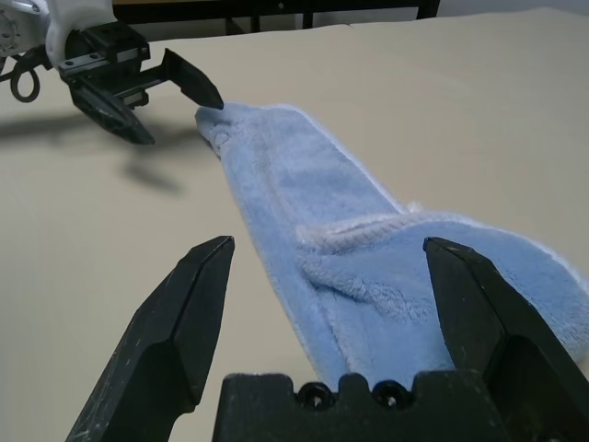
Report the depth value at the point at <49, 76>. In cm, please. I'd estimate 44.9 centimeters.
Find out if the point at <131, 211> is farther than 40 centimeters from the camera No
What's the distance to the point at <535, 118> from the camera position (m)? It's about 0.437 meters away.
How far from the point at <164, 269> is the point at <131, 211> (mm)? I get 67 millimeters.
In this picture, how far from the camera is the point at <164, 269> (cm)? Estimated at 22.7 centimeters.
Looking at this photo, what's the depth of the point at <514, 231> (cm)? Approximately 27.4 centimeters.
